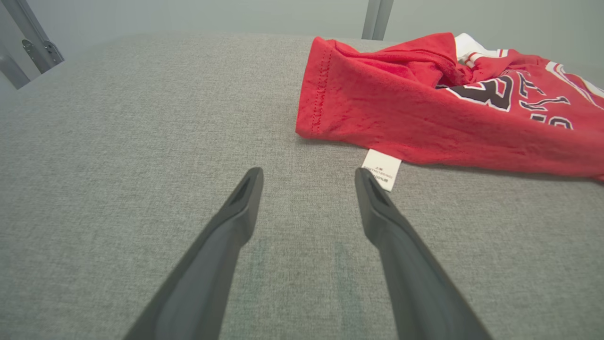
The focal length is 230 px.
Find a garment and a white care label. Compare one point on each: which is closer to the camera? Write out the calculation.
Garment: at (496, 112), depth ~ 14.9 cm
White care label: at (380, 163), depth ~ 17.6 cm
Depths: 14.9 < 17.6
Answer: garment
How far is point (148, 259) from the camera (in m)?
0.13
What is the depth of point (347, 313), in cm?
12.0
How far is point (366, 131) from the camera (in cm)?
17.6
